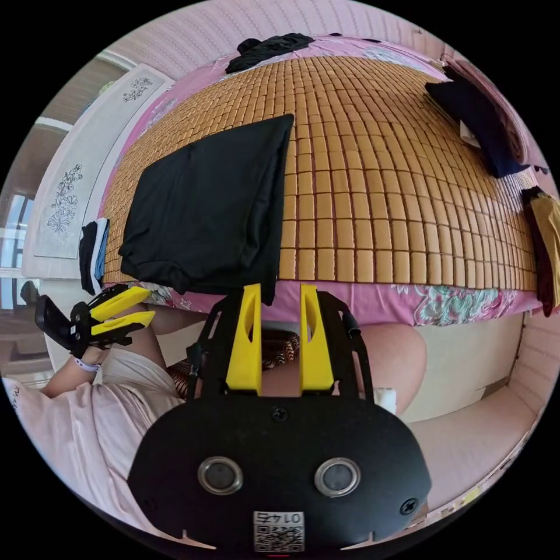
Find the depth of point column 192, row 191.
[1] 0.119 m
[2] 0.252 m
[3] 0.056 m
[2]
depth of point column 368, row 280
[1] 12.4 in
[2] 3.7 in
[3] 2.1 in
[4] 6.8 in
[4]
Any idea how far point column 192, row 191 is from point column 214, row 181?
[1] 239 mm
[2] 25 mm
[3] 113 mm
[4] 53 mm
[4]
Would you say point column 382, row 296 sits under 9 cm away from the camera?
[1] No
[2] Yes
[1]
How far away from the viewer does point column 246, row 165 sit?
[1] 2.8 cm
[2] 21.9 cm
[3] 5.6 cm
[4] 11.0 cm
[2]
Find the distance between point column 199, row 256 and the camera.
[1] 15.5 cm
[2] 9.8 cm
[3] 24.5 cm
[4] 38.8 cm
[3]
